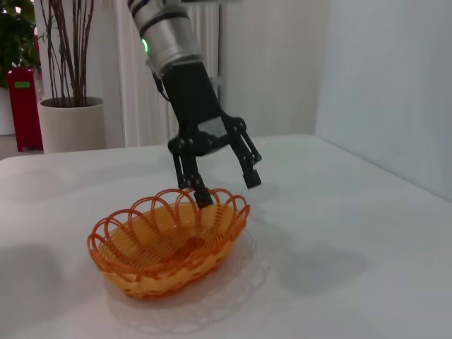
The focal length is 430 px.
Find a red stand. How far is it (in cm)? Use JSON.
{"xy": [22, 106], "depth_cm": 274.0}
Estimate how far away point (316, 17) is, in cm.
124.6
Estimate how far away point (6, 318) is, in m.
0.344
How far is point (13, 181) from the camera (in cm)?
63.1
